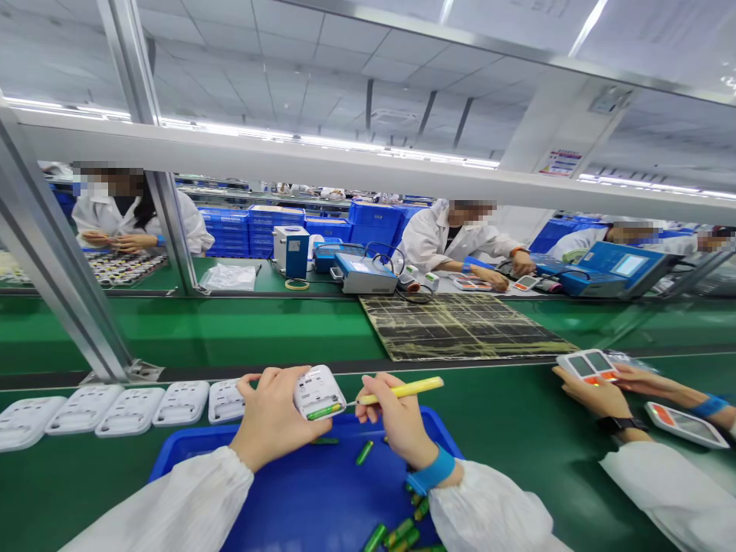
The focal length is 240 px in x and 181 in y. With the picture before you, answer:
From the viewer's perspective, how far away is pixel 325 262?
94.7 cm

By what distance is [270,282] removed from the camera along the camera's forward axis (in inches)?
33.71

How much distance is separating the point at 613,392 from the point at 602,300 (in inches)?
41.32

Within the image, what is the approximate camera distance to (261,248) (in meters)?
2.782

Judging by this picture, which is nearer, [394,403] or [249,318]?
[394,403]

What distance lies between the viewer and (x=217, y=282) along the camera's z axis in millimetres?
746

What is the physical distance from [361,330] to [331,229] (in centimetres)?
221.7

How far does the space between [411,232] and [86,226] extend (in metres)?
1.451

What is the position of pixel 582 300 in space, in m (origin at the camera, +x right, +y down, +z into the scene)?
(1.001, 0.156, 1.330)

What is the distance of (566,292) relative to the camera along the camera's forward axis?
126.6 cm

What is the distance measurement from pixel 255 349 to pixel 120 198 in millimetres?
913

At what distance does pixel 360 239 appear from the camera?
291.2 centimetres

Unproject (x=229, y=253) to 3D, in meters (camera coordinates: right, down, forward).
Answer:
(-1.735, -0.382, 2.790)

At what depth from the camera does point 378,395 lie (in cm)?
29.2

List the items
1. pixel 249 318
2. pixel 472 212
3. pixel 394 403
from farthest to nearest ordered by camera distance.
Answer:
pixel 472 212
pixel 249 318
pixel 394 403

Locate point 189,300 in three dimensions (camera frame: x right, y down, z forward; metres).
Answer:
(-0.565, 0.102, 0.683)

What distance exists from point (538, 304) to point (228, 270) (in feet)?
5.019

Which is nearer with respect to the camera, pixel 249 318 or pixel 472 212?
pixel 249 318

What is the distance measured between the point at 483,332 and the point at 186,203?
1.262 metres

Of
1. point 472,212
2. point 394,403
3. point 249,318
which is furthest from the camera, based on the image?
point 472,212

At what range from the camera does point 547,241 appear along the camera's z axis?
4.362 metres

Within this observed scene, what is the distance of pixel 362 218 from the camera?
2.776 m

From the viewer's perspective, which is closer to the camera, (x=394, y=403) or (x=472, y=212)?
(x=394, y=403)
